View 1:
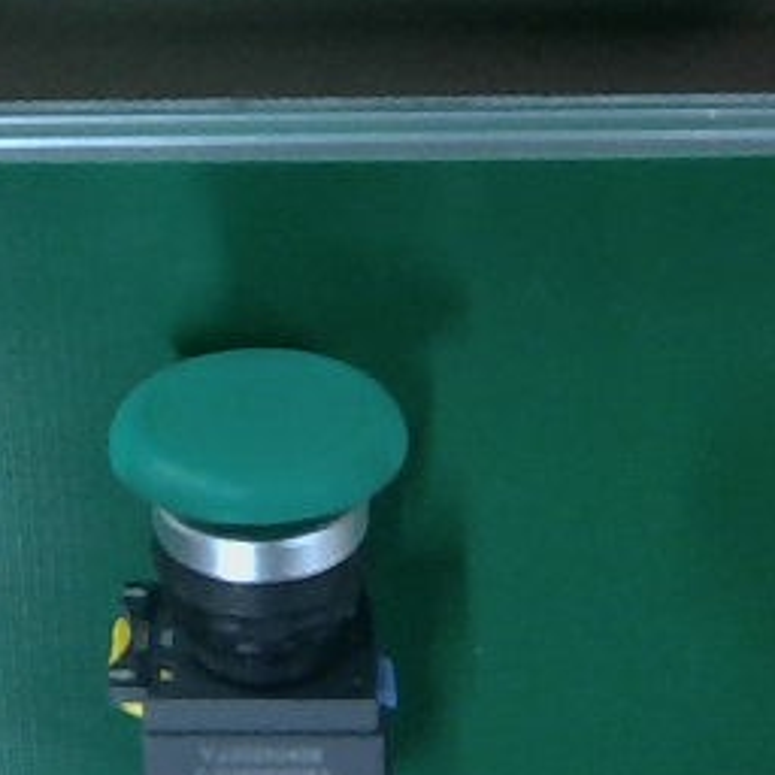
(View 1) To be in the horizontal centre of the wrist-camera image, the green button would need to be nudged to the right.
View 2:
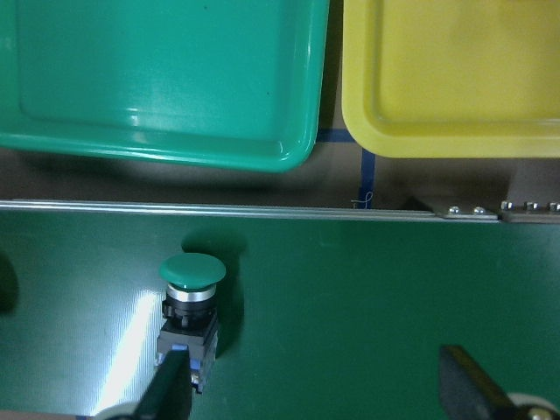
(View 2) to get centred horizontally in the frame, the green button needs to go right.
